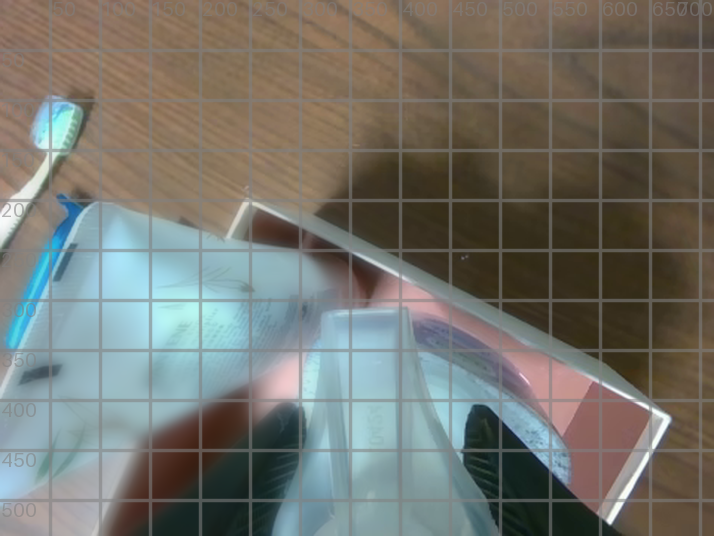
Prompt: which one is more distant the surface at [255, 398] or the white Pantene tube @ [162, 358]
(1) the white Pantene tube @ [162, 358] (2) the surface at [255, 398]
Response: (2)

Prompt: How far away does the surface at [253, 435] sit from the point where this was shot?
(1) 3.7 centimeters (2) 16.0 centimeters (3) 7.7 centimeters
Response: (3)

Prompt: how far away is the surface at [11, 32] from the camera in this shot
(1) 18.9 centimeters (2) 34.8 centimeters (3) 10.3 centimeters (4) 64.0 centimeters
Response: (2)

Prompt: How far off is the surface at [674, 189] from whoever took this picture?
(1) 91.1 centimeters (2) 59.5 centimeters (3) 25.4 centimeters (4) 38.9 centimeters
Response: (3)

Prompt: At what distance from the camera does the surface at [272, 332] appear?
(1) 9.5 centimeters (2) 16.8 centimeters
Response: (2)

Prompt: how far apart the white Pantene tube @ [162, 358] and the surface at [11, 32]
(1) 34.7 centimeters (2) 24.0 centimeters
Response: (1)

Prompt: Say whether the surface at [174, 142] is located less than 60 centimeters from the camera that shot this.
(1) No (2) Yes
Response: (2)

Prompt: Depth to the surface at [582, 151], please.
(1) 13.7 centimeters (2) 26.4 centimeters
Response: (2)

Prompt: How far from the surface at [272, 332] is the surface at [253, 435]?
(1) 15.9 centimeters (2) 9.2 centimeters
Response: (2)

